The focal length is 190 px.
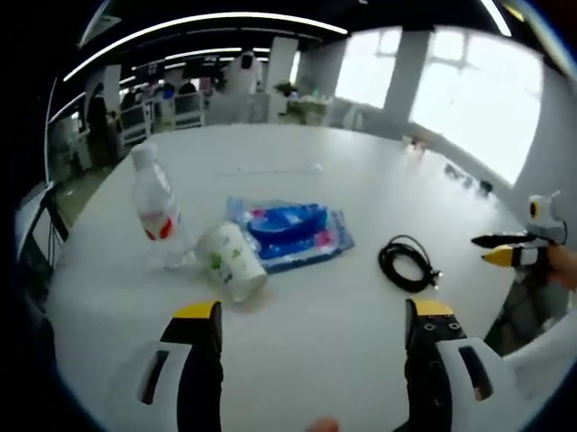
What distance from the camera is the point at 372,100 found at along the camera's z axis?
275.7 centimetres

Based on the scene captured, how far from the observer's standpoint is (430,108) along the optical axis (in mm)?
1829

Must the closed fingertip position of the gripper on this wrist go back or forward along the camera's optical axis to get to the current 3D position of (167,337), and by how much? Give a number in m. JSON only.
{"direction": "back", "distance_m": 0.069}

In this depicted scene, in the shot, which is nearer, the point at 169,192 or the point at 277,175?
the point at 169,192

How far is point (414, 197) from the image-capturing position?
0.535 meters

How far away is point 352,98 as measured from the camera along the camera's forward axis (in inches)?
126.46

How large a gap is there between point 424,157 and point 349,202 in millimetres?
1000

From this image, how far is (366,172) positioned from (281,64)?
17.762 ft

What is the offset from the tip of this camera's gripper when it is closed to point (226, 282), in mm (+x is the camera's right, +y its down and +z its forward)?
(-86, 16, 67)

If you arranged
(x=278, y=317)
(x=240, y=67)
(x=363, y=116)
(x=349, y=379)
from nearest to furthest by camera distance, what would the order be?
(x=349, y=379)
(x=278, y=317)
(x=240, y=67)
(x=363, y=116)

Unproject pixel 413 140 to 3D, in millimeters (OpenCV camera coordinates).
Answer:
(773, -592, 1153)

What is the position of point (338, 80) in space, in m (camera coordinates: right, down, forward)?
(0.698, -3.167, 3.395)

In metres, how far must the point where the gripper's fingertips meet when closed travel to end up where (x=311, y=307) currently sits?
0.122

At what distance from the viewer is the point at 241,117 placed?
43.43 inches

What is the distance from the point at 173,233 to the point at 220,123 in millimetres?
1195

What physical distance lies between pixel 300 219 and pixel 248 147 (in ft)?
1.509

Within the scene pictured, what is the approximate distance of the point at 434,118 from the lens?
183.3 centimetres

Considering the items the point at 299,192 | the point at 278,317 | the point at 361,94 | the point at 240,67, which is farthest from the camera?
the point at 361,94

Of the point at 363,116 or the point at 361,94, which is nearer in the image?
the point at 363,116

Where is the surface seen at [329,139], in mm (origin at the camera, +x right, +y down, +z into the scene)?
(104, -385, 838)

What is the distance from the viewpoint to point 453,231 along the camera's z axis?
432 millimetres

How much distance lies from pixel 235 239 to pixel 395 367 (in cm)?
25.9

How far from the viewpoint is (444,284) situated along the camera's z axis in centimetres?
28.3

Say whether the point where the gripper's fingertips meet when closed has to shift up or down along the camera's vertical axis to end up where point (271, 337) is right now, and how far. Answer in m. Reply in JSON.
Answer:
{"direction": "down", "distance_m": 0.084}

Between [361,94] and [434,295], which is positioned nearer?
[434,295]

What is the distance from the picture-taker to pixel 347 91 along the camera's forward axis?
326.1cm

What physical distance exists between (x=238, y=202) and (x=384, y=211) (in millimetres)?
327
